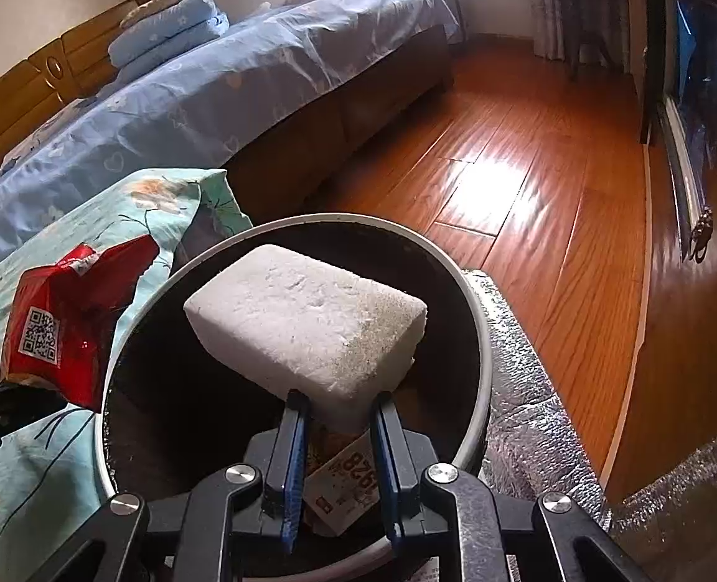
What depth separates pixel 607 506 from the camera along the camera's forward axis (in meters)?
0.27

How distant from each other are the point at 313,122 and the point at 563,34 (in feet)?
5.25

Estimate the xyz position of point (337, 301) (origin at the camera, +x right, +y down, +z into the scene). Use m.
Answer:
(-0.007, 0.003, 0.129)

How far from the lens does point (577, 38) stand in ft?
4.65

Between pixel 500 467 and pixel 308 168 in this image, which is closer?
pixel 500 467

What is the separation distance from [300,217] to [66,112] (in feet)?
7.57

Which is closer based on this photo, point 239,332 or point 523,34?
point 239,332

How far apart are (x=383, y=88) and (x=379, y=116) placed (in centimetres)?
9.6

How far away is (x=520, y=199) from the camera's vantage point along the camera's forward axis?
0.90 meters

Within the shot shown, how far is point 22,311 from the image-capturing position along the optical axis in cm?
9.3

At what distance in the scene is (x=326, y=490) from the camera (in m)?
0.23

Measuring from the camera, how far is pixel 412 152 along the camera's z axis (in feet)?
3.79

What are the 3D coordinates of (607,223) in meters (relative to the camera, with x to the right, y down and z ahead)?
(0.604, -0.166, 0.779)

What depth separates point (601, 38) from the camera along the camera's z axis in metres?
1.35

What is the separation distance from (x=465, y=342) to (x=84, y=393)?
0.15 m

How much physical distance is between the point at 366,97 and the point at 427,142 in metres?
0.26

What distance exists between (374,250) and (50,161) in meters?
0.64

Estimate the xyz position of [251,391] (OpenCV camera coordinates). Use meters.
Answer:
(-0.068, 0.064, 0.232)

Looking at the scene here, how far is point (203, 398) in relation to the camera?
0.23 m

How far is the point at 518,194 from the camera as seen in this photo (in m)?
0.92

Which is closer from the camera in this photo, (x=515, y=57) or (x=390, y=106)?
(x=390, y=106)

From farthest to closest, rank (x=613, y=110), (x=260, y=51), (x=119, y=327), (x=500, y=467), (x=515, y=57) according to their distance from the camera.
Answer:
(x=515, y=57)
(x=613, y=110)
(x=260, y=51)
(x=500, y=467)
(x=119, y=327)

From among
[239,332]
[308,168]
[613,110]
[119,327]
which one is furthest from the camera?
[613,110]
